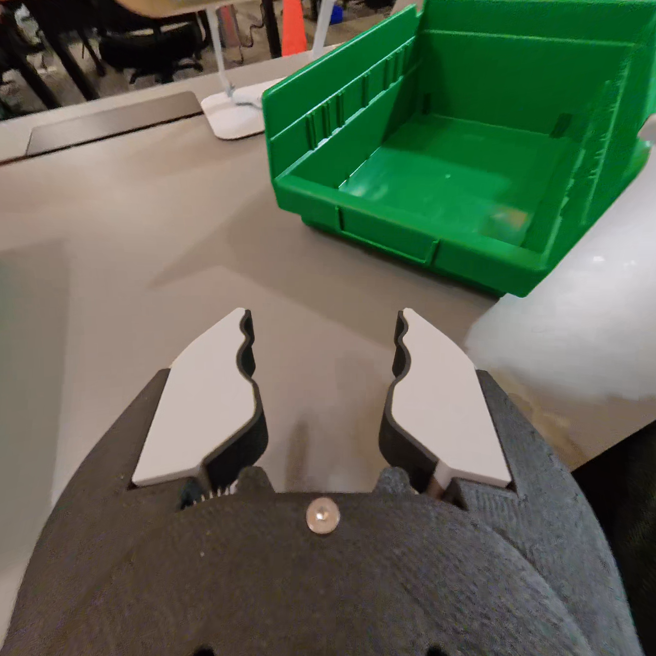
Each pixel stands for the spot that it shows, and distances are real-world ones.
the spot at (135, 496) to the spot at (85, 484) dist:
12 mm.
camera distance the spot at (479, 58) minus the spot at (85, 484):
243 mm.
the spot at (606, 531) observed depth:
150 mm.
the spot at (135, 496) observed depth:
56 mm.
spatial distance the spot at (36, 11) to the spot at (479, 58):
1774 mm.
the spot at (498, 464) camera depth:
62 mm.
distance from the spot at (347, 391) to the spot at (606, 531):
159 mm.
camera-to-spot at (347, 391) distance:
179 mm.
